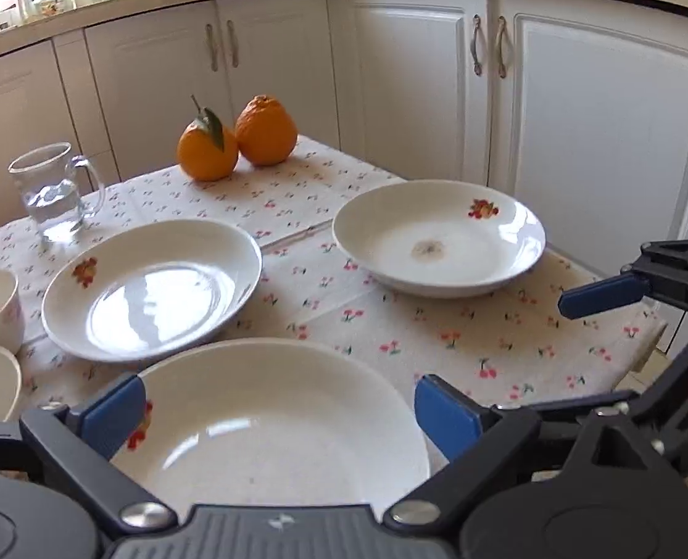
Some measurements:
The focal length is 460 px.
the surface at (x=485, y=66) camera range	0.933 m
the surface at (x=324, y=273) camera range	0.380 m
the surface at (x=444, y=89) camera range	1.076 m
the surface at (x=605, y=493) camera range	0.060 m
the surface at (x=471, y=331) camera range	0.313 m
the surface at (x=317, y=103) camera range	1.426 m
